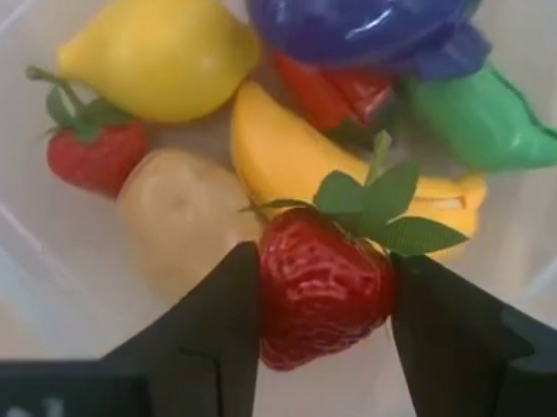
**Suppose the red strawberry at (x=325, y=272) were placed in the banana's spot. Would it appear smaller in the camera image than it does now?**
yes

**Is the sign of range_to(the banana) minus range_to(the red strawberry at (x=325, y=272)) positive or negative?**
positive

